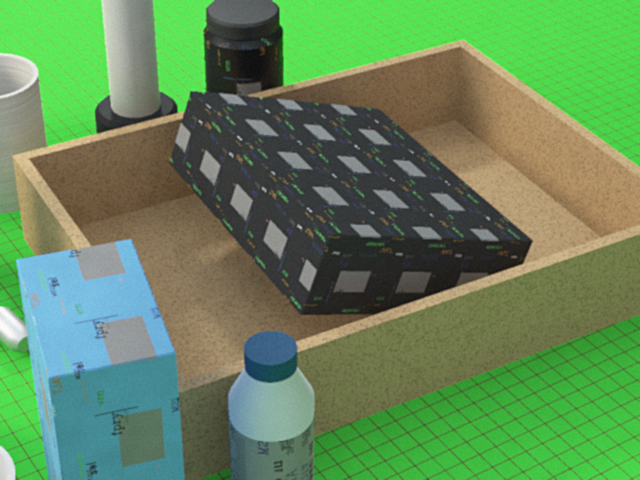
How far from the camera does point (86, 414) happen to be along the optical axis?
70.2 cm

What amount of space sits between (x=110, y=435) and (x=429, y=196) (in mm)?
348

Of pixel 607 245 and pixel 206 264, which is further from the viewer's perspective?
pixel 206 264

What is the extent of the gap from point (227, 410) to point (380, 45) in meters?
0.589

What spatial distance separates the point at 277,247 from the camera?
0.915 m

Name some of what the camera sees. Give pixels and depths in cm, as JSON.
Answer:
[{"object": "bottle", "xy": [271, 413], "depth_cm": 77.4}]

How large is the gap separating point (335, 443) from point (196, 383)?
0.116m

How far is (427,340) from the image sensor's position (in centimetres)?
89.5

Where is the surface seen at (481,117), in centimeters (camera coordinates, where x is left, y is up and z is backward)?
(-13.7, 10.4, -117.5)

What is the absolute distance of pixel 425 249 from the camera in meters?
0.916

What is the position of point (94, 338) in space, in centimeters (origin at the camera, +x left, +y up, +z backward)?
(11.5, -5.0, -70.7)

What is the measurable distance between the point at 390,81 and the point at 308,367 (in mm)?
374

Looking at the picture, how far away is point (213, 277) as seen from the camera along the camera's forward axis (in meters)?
1.023

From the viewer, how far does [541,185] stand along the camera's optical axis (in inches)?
44.19

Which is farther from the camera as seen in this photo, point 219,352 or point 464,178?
point 464,178

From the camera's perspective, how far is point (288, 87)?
3.649ft

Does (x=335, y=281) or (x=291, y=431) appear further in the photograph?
(x=335, y=281)

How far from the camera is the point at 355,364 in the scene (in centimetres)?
87.3
